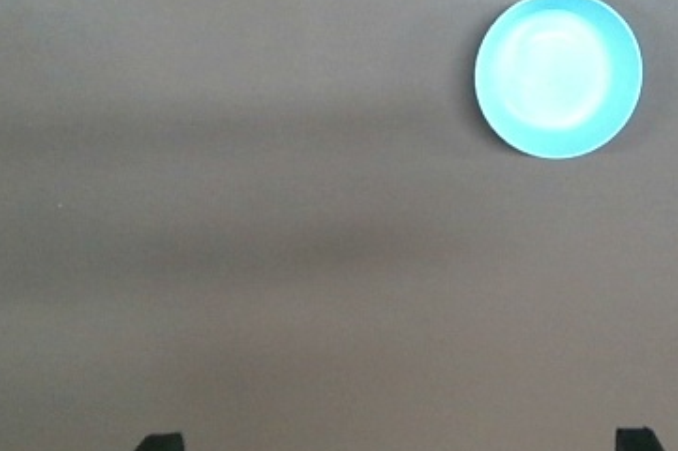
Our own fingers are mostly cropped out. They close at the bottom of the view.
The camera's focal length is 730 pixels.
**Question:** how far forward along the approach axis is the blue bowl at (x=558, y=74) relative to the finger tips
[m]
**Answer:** approximately 0.397 m

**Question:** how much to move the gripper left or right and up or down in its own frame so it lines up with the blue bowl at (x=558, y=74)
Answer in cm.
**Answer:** 9.7 cm right and 9.2 cm up

